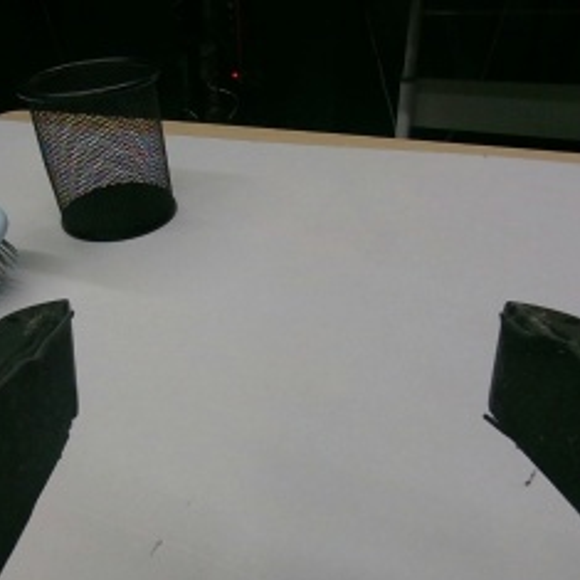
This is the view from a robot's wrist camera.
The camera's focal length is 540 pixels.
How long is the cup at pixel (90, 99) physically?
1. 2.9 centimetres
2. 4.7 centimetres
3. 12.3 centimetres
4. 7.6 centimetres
3.
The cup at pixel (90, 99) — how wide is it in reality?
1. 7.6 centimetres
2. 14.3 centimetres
1.
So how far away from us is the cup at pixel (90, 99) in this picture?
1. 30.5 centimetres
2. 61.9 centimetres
1.
